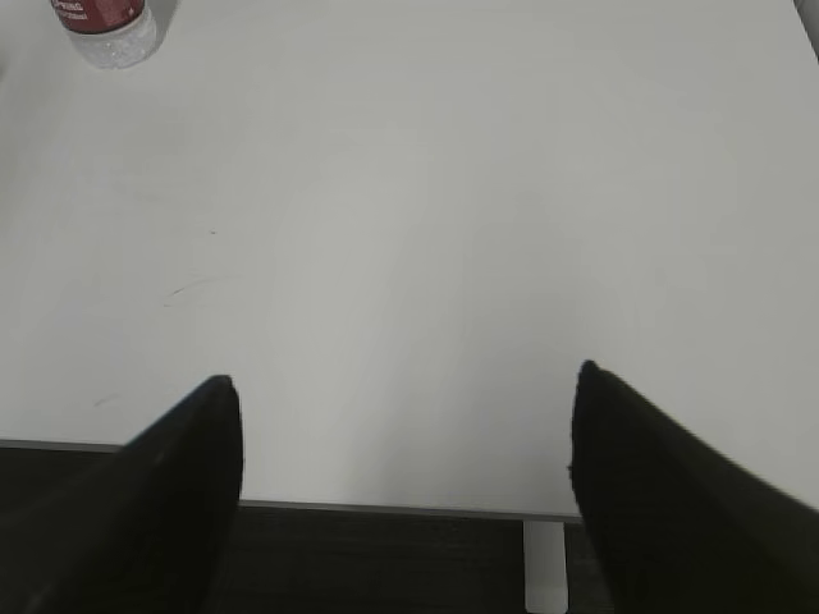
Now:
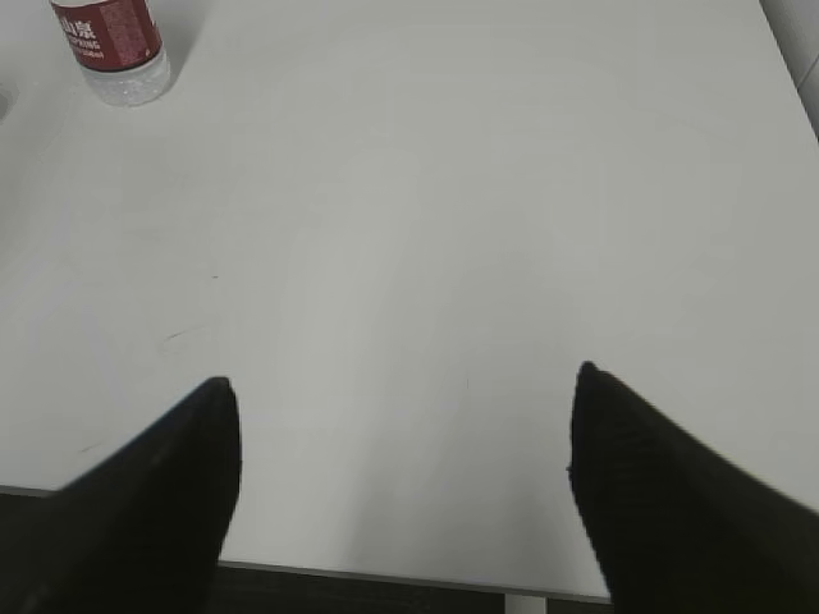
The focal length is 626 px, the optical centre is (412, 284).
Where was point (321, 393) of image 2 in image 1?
[329, 339]
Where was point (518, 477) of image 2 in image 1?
[527, 409]
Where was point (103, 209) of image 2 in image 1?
[101, 173]
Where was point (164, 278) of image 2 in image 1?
[167, 237]
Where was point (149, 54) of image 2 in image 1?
[132, 13]
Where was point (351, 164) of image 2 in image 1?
[345, 111]
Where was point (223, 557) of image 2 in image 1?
[244, 499]
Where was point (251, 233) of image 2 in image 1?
[249, 187]
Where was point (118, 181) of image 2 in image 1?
[114, 144]
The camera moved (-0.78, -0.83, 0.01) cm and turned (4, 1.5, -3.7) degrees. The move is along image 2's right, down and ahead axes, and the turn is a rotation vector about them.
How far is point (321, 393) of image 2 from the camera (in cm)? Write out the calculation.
Match in image 1: (329, 339)
Lens distortion: small
Corrected for the turn = (329, 339) rotated by (-4, -1.5, 3.7) degrees = (307, 378)
Parallax in y = 378 - 393 = -15 px
Pixels from centre = 378 - 284 = 94 px
Depth = (focal length × move down - pixels from centre × move ahead) / parallax = (626 × (-0.83) - 94 × 0.01) / (-15) = (-519.58 - 0.94) / (-15) = -520.52 / (-15) = 34.7 cm
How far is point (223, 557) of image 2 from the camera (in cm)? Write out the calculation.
Match in image 1: (244, 499)
Lens distortion: small
Corrected for the turn = (244, 499) rotated by (-4, -1.5, 3.7) degrees = (206, 539)
Parallax in y = 539 - 557 = -18 px
Pixels from centre = 539 - 284 = 255 px
Depth = (focal length × move down - pixels from centre × move ahead) / parallax = (626 × (-0.83) - 255 × 0.01) / (-18) = (-519.58 - 2.55) / (-18) = -522.13 / (-18) = 29.0 cm
